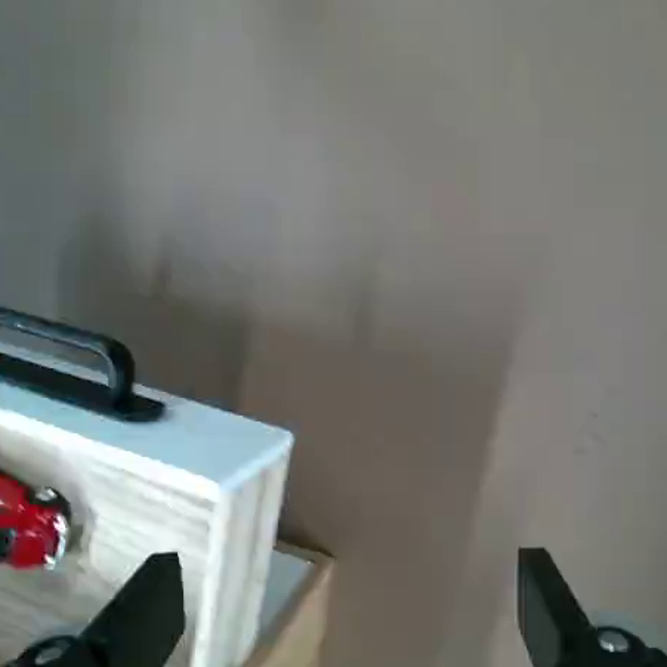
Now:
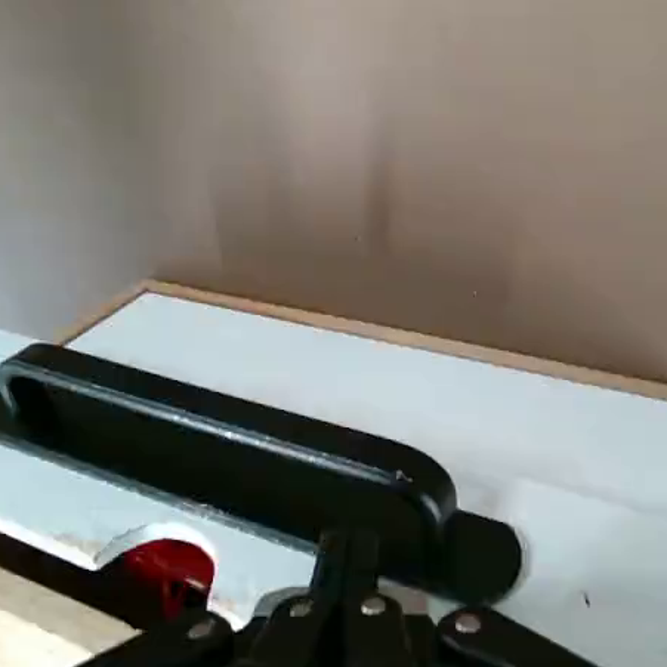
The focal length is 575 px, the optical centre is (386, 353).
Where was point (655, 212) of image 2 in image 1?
[293, 448]
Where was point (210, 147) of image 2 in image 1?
hidden
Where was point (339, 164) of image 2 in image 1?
hidden
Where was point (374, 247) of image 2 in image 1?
hidden
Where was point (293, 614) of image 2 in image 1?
on the gripper
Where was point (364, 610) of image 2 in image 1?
on the gripper
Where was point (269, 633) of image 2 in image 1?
on the gripper
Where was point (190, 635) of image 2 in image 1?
on the gripper
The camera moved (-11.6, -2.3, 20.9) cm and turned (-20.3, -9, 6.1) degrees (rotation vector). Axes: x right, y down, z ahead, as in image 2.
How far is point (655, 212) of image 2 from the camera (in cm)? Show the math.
Match in image 1: (293, 448)
Lens distortion: small
Corrected for the turn = (293, 448) rotated by (20.3, 9, -6.1) degrees = (384, 247)
Shift in x = 384 - 655 = -271 px
Pixels from centre = 384 - 386 = -2 px
Depth = (focal length · move right - pixels from centre · move ahead) / shift = (575 · (-11.6) - (-2) · 20.9) / (-271) = (-6670 - (-41.8)) / (-271) = -6628.2 / (-271) = 24.5 cm
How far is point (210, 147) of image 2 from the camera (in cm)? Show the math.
Match in image 1: hidden, so can't triangulate
Depth ≈ 30.8 cm
